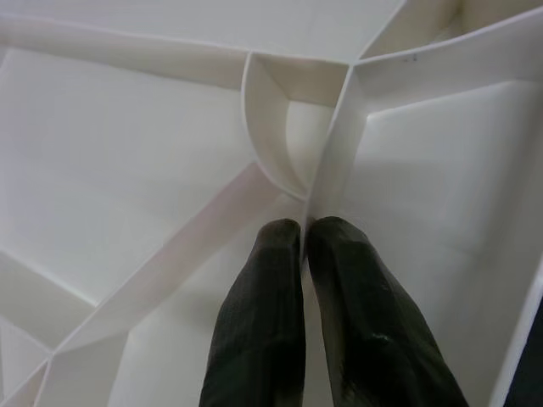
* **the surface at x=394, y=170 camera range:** 115mm.
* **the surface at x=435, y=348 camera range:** 62mm.
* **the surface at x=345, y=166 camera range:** 118mm.
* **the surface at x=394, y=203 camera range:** 117mm.
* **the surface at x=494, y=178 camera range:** 102mm.
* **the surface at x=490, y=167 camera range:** 103mm.
